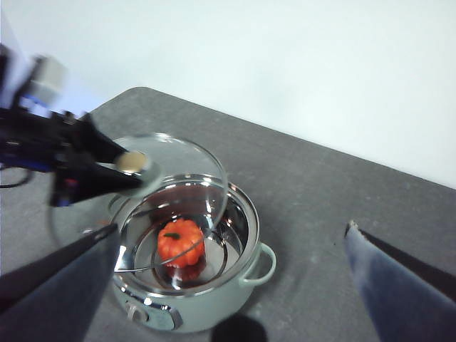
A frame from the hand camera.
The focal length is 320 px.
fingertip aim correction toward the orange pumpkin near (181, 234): 8.5cm left, 21.7cm down
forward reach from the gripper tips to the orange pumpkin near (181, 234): 33.6cm
